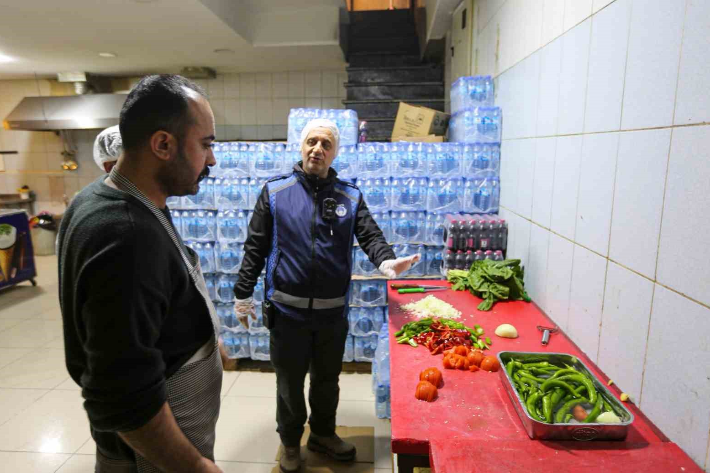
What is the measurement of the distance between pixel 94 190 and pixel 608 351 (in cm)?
160

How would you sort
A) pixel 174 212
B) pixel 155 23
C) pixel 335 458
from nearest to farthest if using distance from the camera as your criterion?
pixel 335 458
pixel 174 212
pixel 155 23

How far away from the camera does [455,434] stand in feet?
4.00

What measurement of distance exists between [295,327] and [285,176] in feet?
2.50

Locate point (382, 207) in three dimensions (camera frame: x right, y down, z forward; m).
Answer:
(0.21, -0.22, 3.32)

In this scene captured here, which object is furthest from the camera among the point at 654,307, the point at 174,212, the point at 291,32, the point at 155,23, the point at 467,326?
the point at 291,32

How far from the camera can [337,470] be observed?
234cm

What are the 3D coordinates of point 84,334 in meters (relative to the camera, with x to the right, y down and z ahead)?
(-0.55, 0.20, 0.90)

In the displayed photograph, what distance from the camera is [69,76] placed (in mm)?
6931

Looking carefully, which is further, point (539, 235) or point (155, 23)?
point (155, 23)

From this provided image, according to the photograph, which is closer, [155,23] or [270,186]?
[270,186]

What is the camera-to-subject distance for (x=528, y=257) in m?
2.39

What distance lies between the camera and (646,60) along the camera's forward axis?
129 centimetres

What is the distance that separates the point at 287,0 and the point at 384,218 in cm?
311

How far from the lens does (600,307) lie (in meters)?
1.58

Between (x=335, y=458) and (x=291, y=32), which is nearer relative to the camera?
(x=335, y=458)

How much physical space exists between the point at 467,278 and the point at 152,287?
196cm

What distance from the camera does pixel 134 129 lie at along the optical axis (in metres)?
0.95

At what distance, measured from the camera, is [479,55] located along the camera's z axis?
343cm

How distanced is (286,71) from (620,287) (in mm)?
6379

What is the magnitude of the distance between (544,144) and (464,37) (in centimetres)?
210

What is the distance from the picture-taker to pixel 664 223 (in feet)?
3.97

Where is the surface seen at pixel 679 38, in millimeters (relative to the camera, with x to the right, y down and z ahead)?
(841, -513, 1149)
